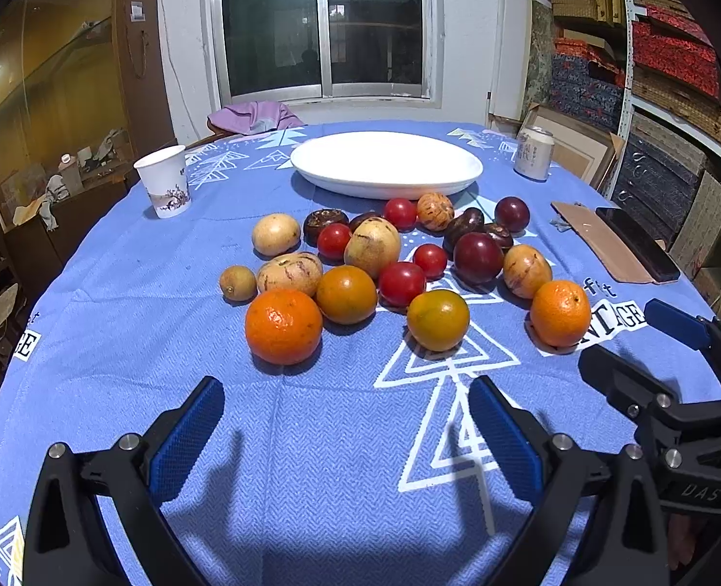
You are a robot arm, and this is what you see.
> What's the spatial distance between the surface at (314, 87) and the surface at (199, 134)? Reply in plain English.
Close to 0.642 meters.
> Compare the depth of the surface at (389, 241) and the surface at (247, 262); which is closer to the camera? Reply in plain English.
It looks like the surface at (389, 241) is nearer.
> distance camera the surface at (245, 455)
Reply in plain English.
Approximately 0.126 meters.
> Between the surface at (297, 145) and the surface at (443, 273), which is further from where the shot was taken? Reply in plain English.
The surface at (297, 145) is further away.
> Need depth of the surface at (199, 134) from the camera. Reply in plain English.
Approximately 1.203 meters.
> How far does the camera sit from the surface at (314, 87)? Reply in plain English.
Roughly 1.275 meters from the viewpoint.
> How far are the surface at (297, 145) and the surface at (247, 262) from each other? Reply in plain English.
roughly 0.374 meters
